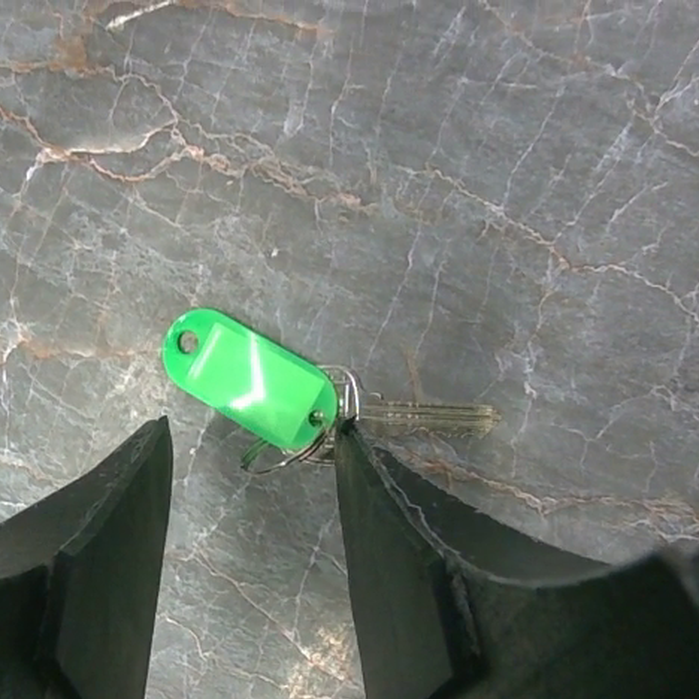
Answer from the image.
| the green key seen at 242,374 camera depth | 6.3 inches. |
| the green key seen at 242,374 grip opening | 0.8 inches. |
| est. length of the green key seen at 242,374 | 1.9 inches. |
